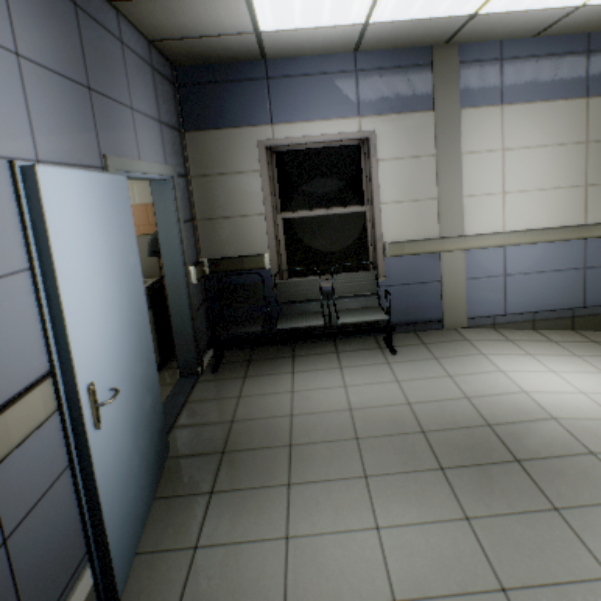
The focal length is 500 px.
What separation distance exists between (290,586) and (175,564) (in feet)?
2.14

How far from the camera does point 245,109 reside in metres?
5.59

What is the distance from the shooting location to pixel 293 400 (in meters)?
4.53

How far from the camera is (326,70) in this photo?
18.0 ft

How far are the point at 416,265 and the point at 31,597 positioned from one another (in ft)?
16.0

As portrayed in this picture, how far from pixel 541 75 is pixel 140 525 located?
590cm

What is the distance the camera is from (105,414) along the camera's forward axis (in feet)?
8.19

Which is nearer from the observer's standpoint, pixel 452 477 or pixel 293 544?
pixel 293 544

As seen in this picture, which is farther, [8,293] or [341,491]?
[341,491]

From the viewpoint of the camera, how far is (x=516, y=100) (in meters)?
5.56

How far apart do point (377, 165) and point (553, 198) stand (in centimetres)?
216

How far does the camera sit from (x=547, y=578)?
2.31 meters

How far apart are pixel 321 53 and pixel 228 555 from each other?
16.1 feet

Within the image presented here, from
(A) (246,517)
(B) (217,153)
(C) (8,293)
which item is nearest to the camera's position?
(C) (8,293)

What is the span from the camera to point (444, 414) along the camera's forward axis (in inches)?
156

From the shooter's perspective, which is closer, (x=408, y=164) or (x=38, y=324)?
(x=38, y=324)

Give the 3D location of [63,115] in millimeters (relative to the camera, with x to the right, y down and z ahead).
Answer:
(-1295, -1016, 2756)

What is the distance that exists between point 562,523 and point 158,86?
475 cm

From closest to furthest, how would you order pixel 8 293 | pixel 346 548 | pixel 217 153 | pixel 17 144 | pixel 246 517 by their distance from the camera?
pixel 8 293
pixel 17 144
pixel 346 548
pixel 246 517
pixel 217 153

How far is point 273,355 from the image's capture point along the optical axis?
5812 millimetres

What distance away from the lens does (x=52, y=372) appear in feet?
7.02

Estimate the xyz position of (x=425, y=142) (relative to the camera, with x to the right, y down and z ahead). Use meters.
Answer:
(1.46, -1.84, 5.66)

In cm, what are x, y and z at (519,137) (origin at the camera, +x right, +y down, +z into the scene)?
(256, -190, 564)
